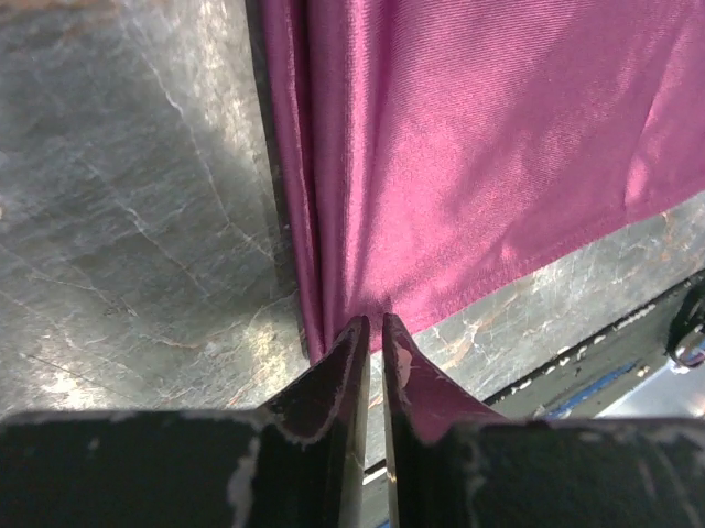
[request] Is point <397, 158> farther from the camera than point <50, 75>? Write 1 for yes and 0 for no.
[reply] 1
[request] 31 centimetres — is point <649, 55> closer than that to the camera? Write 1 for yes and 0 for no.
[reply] 1
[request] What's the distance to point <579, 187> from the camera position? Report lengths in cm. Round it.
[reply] 18 centimetres
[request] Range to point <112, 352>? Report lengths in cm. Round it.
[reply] 11 centimetres
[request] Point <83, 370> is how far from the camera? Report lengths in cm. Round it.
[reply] 11 centimetres
